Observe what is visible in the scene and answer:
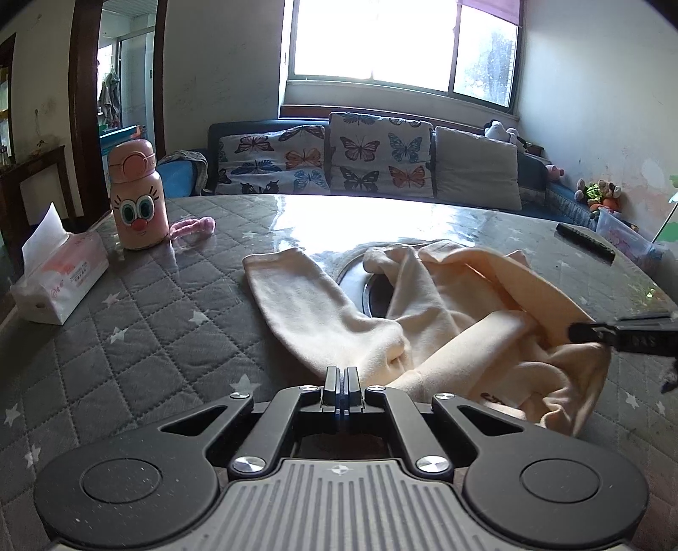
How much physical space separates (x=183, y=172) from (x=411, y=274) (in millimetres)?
1414

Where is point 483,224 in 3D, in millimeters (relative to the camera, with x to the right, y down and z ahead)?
(267, -140, 545)

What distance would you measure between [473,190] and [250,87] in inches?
58.70

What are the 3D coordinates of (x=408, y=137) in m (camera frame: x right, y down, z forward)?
(0.374, -0.907, 1.589)

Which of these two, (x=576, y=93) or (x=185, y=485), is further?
(x=576, y=93)

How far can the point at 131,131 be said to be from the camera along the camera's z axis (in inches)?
94.82

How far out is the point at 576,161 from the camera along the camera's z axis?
163.0 cm

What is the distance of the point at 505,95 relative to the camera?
2192 mm

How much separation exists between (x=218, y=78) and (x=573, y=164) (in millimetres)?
2451

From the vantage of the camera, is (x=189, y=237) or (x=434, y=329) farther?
(x=189, y=237)

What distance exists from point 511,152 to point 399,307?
1.962 metres

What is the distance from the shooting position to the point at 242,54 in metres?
1.399

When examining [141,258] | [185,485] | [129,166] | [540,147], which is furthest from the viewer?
[540,147]

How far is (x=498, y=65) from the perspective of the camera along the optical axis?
2.025 m

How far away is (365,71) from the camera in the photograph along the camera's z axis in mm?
2103

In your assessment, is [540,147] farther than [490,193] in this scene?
Yes

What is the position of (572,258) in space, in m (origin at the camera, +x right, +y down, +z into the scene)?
(0.432, -0.074, 0.475)

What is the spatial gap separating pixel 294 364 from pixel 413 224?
1.135 ft

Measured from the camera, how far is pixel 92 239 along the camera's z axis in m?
0.290

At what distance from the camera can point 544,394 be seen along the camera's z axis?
0.195m

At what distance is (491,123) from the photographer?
1.825 meters

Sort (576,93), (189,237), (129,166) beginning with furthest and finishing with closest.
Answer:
1. (576,93)
2. (189,237)
3. (129,166)

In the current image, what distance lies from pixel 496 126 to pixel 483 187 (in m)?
0.550
